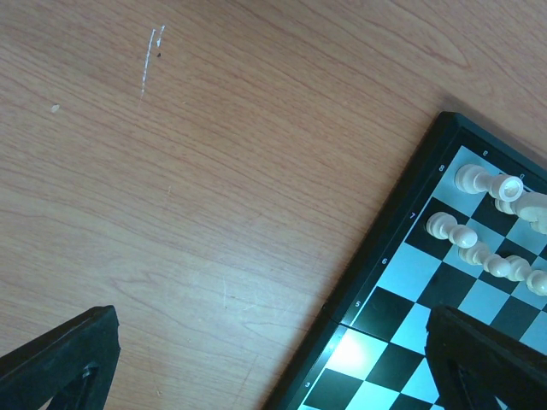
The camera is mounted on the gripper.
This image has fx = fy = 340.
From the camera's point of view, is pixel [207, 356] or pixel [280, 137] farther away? Pixel [207, 356].
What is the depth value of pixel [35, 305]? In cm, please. 19.2 centimetres.
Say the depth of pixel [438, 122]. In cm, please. 19.5 centimetres.
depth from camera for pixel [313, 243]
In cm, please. 20.9 centimetres.
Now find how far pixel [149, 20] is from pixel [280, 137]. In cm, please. 8.7 centimetres.
